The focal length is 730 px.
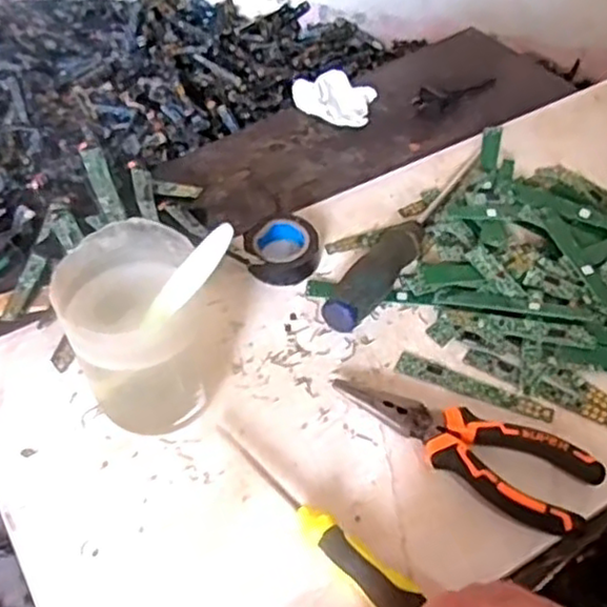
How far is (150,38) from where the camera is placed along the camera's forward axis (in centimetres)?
131.8

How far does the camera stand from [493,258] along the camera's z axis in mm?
498

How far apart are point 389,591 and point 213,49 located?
1145 millimetres

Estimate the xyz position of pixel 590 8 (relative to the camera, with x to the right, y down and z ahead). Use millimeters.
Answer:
(457, -468, 1164)

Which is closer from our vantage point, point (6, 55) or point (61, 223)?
point (61, 223)

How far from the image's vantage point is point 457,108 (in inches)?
25.07

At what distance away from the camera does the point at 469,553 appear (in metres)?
0.386

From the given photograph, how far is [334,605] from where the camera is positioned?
0.363 meters

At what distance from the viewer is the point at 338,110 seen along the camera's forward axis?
62.7 cm

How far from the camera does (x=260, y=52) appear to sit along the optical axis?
1.328 m

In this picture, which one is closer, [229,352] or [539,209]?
[229,352]

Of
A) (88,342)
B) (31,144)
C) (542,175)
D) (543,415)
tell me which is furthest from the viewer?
(31,144)

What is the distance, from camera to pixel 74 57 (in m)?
1.359

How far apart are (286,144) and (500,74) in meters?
0.217

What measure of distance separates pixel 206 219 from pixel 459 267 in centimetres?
18.7

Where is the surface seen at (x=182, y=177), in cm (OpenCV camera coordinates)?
(-9.6, -10.0, 59.0)

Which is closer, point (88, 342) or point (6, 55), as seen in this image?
point (88, 342)

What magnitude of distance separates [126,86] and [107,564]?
1.026m

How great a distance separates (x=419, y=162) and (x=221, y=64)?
31.85 inches

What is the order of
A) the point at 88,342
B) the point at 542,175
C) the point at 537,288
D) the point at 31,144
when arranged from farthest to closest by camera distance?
the point at 31,144, the point at 542,175, the point at 537,288, the point at 88,342

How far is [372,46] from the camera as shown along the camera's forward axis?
51.51 inches

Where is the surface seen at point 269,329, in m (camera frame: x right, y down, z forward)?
(-0.022, 0.017, 0.478)

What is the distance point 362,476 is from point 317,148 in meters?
0.301
